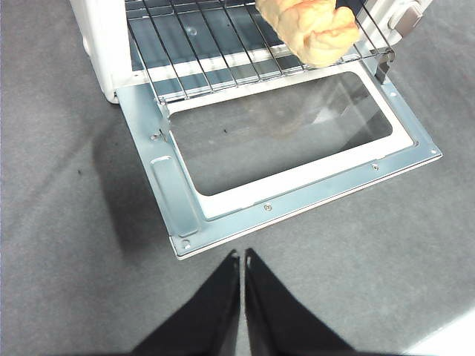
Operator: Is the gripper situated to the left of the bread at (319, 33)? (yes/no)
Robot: yes
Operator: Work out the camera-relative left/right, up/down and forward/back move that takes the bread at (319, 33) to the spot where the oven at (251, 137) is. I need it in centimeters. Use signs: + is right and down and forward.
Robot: (-5.7, +8.1, +7.2)
